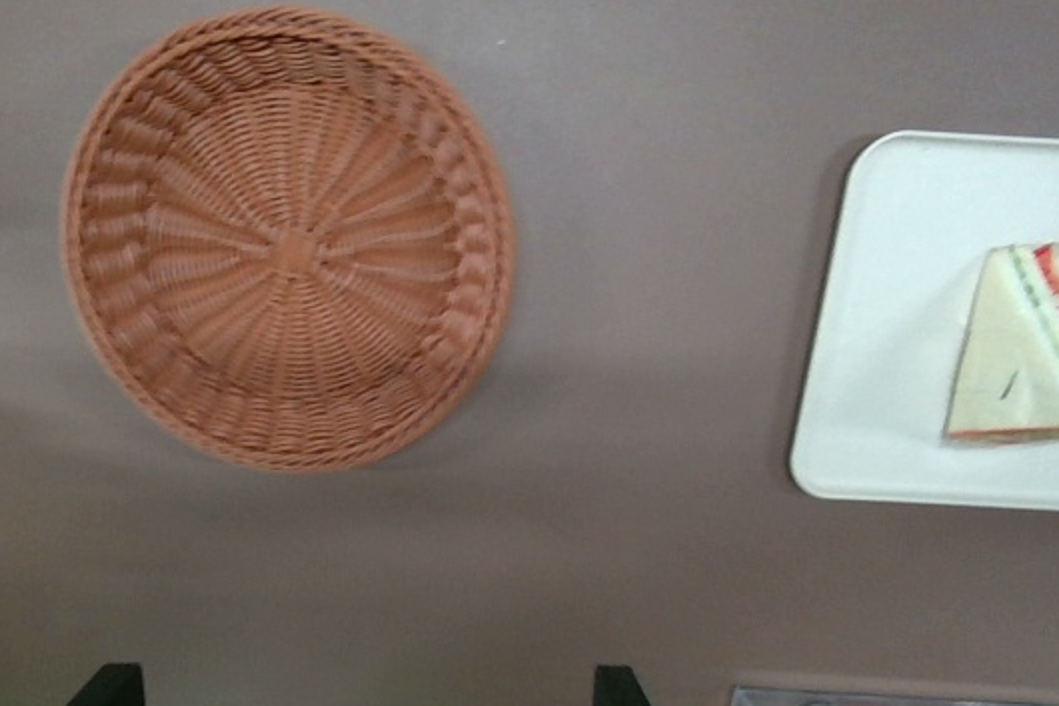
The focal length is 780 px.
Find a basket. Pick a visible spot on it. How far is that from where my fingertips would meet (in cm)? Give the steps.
Where the fingertips would meet: at (375, 679), depth ≈ 16.3 cm
Basket: at (288, 219), depth ≈ 53.1 cm
Ahead = object depth - fingertip depth = 53.1 - 16.3 = 36.8 cm
Right of the fingertips ≈ -8.7 cm
Down from the fingertips ≈ -19.7 cm
Distance = √(ahead² + right² + down²) = √(36.8² + (-8.7)² + (-19.7)²) = 42.6 cm
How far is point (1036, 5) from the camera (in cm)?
49.9
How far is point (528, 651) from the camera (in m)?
0.648
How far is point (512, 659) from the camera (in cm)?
65.0
